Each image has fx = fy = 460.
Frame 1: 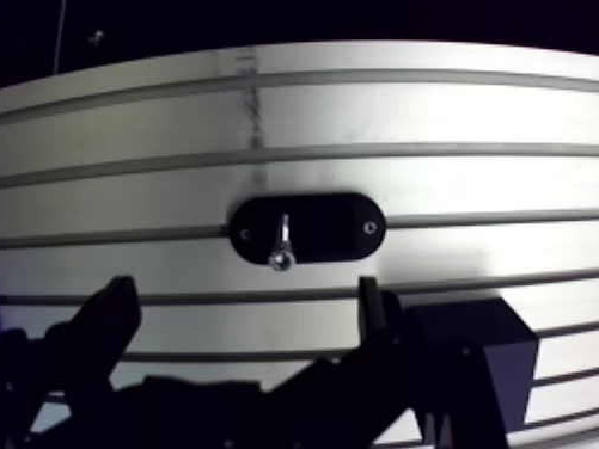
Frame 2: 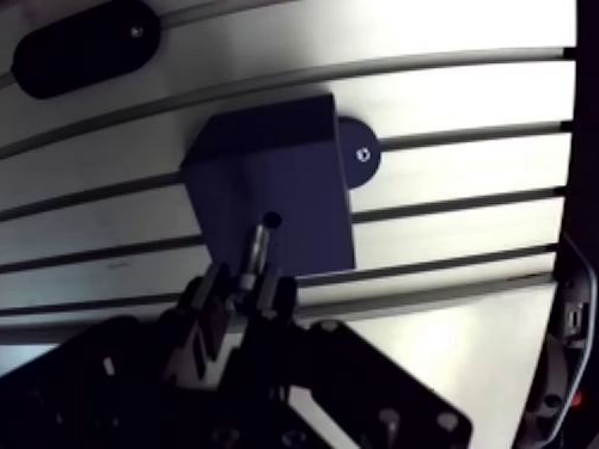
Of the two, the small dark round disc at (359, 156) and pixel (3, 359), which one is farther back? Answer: pixel (3, 359)
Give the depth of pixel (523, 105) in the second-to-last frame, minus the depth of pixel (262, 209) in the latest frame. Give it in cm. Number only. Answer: 6.6
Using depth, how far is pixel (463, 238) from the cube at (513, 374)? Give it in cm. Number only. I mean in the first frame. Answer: 10.3
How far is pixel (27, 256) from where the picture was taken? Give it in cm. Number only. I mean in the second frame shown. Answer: 33.6
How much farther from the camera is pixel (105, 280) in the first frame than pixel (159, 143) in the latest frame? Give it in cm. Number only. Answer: 4.6
